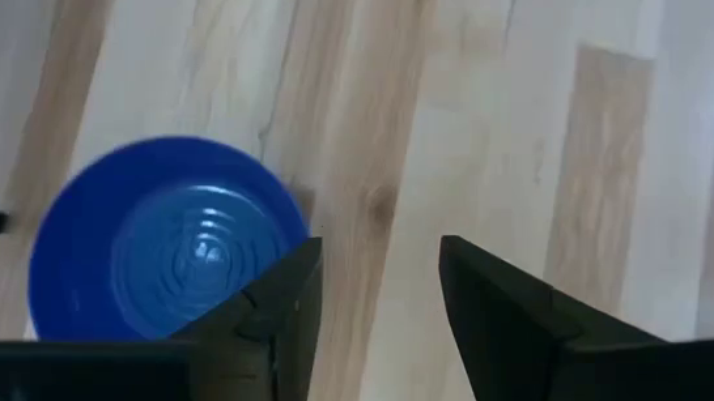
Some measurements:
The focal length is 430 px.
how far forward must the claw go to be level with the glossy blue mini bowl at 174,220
about 103 millimetres
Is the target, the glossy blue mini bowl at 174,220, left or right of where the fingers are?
left
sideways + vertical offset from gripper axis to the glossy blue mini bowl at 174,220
100 millimetres to the left / 37 millimetres down
